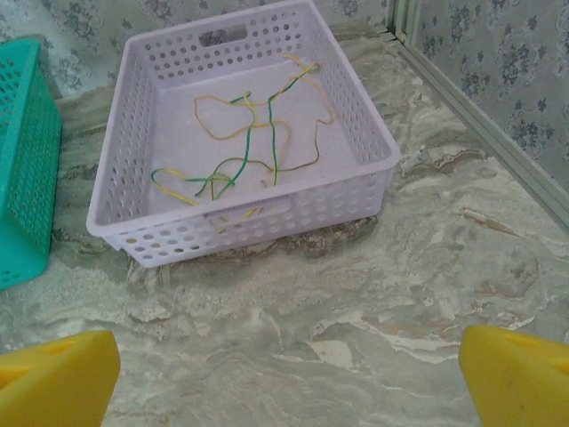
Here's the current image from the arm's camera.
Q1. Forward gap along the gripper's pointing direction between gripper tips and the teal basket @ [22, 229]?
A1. The fingertips would draw level with the teal basket @ [22, 229] after a forward move of 20.6 cm.

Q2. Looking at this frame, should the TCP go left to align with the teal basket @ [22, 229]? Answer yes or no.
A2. yes

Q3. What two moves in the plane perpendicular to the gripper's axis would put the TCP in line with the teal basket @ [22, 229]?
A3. The sideways and vertical offset from the gripper's axis to the teal basket @ [22, 229] is 23.7 cm to the left and 7.3 cm down.

